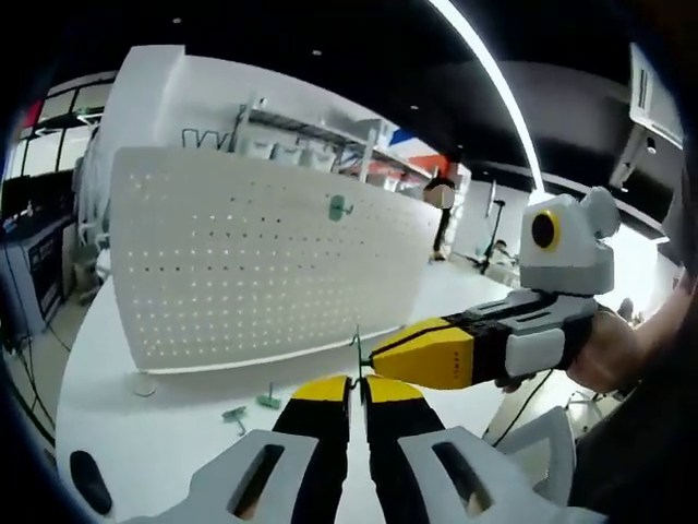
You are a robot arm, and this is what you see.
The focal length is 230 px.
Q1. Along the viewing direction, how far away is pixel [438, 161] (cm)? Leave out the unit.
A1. 435.4

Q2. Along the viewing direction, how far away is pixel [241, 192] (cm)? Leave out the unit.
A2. 29.0

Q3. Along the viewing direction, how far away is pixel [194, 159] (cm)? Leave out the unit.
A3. 22.9

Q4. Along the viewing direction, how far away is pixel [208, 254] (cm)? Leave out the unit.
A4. 29.0

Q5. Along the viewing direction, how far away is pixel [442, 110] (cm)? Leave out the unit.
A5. 261.9

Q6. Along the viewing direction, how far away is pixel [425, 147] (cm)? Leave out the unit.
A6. 400.8

